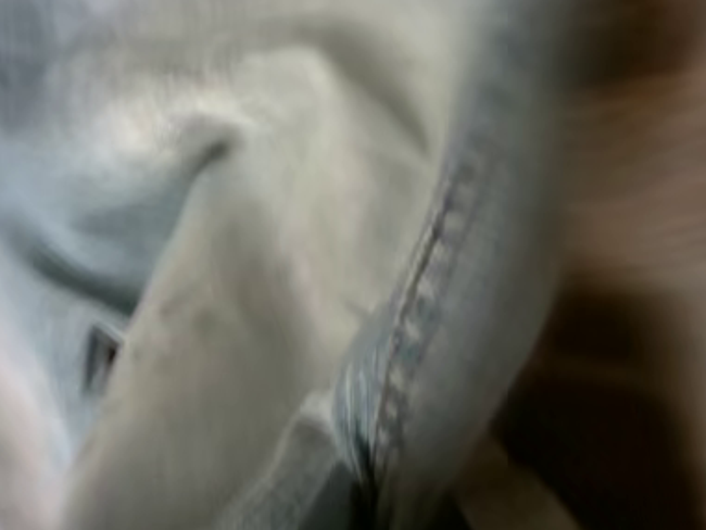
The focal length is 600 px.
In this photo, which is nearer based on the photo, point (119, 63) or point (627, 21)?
point (627, 21)

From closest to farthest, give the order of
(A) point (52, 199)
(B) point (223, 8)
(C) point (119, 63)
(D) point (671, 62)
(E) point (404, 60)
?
(D) point (671, 62)
(E) point (404, 60)
(B) point (223, 8)
(C) point (119, 63)
(A) point (52, 199)

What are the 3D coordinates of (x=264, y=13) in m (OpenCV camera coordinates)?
(-0.023, -0.067, 0.163)

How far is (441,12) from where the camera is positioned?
0.453 ft

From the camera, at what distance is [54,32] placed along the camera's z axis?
207mm

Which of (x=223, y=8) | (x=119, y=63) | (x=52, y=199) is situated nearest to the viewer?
(x=223, y=8)

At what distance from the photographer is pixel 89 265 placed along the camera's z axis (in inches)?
9.38

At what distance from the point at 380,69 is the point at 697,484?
135 millimetres

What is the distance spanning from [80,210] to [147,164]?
4.0 centimetres

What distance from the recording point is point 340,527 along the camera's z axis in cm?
6.9

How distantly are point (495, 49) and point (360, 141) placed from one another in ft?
0.140

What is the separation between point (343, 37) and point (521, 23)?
0.150 ft

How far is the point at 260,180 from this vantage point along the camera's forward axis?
0.614ft

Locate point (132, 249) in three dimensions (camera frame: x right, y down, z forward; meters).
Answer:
(-0.081, -0.006, 0.228)

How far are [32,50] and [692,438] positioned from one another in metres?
0.238

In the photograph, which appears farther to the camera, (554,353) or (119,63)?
(119,63)

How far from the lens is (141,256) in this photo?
22.7 centimetres

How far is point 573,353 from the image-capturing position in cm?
15.4

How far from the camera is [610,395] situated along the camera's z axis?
15.3cm

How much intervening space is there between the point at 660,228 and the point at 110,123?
174 mm

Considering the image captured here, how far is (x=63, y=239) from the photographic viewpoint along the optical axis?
0.239 metres

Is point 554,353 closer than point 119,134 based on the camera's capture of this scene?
Yes

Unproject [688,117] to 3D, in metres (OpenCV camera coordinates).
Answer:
(0.069, -0.030, 0.121)
